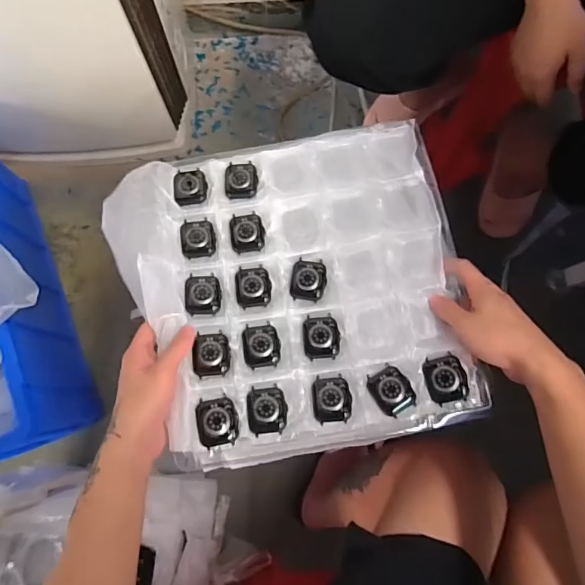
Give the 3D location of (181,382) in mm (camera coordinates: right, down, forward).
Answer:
(-106, 86, 444)

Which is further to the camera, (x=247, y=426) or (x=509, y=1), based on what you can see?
(x=509, y=1)

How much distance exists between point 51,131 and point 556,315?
3.715 feet

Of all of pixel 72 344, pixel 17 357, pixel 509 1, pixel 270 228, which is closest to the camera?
pixel 270 228

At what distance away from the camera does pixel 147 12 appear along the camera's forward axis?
0.736 m

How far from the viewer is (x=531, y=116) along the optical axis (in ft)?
2.518

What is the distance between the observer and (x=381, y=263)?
1.628 feet

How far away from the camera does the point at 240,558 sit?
85.4 centimetres

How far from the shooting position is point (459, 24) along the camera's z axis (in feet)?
2.060

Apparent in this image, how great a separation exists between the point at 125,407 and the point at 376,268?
283mm

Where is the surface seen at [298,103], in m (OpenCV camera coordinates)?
(0.013, -0.439, 1.074)

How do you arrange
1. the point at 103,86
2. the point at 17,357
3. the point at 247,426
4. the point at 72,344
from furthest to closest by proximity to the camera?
the point at 72,344 → the point at 103,86 → the point at 17,357 → the point at 247,426

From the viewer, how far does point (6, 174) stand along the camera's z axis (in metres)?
0.954

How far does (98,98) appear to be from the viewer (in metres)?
0.857

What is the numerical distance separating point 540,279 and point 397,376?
27.44 inches

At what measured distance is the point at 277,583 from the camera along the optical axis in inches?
30.78

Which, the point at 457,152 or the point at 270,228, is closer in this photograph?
the point at 270,228

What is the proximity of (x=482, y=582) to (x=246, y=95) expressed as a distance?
3.284ft

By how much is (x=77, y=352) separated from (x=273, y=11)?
0.861 metres

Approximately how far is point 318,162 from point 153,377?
0.294 m

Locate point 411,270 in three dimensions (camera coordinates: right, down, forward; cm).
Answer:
(12.6, -2.4, 49.2)

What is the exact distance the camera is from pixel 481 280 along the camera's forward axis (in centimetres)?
45.3

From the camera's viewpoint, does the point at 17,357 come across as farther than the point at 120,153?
No
